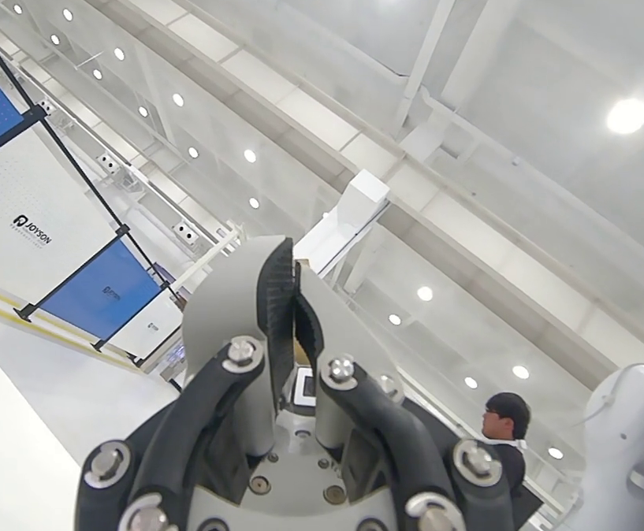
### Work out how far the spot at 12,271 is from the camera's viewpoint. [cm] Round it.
266 cm.

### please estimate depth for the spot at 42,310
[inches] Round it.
125 in.

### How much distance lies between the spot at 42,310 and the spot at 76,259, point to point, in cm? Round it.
58 cm.

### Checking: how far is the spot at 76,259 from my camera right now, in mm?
3142 mm.

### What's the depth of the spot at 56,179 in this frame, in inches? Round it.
97 in.

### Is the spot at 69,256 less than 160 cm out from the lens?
No.

